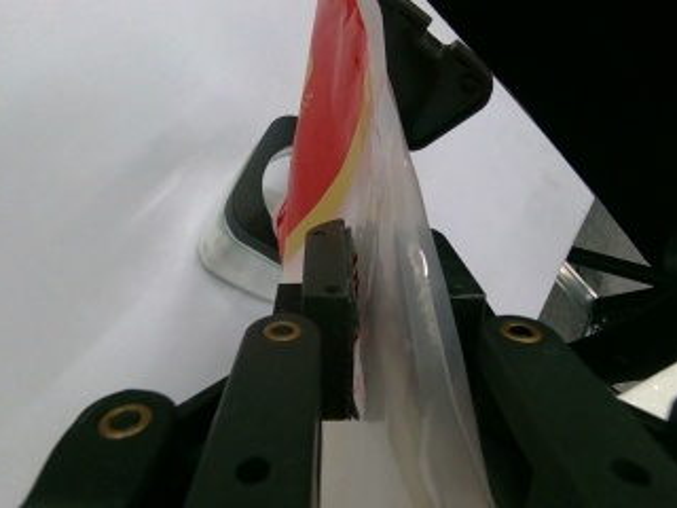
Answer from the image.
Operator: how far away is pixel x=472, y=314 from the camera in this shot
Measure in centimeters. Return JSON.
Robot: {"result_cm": 8.3}
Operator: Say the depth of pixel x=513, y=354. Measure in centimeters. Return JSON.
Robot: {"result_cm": 7.1}
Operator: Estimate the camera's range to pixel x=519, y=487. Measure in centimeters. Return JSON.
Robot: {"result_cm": 6.8}
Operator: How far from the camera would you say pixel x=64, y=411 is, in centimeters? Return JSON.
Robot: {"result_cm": 22.2}
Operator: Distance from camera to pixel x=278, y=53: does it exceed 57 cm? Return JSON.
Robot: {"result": false}
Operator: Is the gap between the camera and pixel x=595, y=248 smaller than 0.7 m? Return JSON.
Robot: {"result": false}
